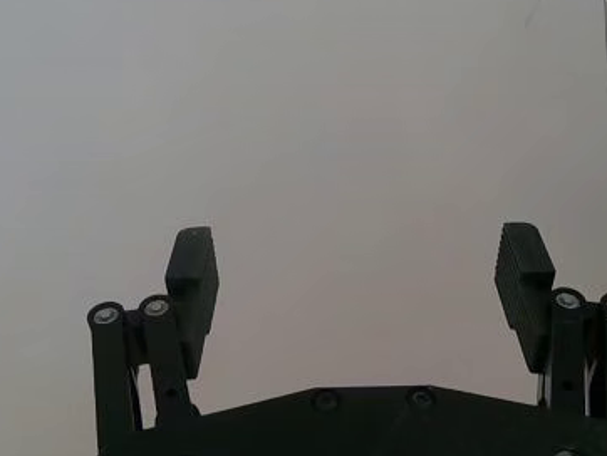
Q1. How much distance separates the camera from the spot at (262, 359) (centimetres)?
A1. 41.9 cm from the camera.

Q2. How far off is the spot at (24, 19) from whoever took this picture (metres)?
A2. About 0.328 m.

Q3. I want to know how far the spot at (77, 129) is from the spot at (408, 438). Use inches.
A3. Approximately 11.3 in.

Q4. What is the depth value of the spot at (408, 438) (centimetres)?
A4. I'd estimate 11.4 cm.

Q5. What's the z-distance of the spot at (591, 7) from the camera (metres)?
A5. 0.467 m.

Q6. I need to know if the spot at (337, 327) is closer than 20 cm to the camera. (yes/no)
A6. No

